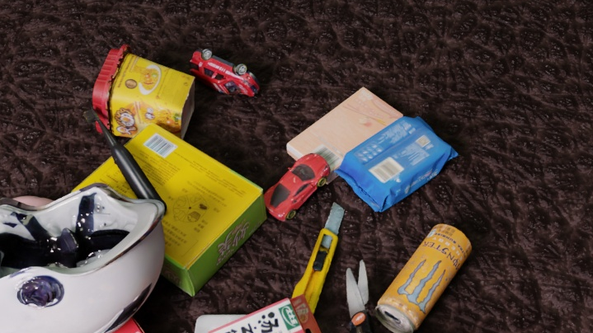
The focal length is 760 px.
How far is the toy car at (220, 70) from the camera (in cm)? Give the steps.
Opposite edges: (190, 60), (259, 90)
Physical size across the view ~ 11.4 cm
Size in pixels = sqrt((259 - 190)**2 + (90 - 60)**2) = 75 px
Distance = focal length * physical size / size in pixels = 760 * 11.4 / 75 = 115.5 cm
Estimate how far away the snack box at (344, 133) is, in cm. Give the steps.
Opposite edges: (296, 161), (377, 96)
Physical size across the view ~ 15.0 cm
Size in pixels = sqrt((377 - 296)**2 + (161 - 96)**2) = 104 px
Distance = focal length * physical size / size in pixels = 760 * 15.0 / 104 = 109.6 cm
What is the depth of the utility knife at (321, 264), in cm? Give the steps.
Opposite edges: (337, 203), (305, 298)
Physical size across the view ~ 12.9 cm
Size in pixels = sqrt((337 - 305)**2 + (298 - 203)**2) = 100 px
Distance = focal length * physical size / size in pixels = 760 * 12.9 / 100 = 98.0 cm
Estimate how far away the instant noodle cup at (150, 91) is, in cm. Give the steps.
Opposite edges: (92, 91), (194, 91)
Physical size across the view ~ 14.7 cm
Size in pixels = 194 - 92 = 102 px
Distance = focal length * physical size / size in pixels = 760 * 14.7 / 102 = 109.5 cm
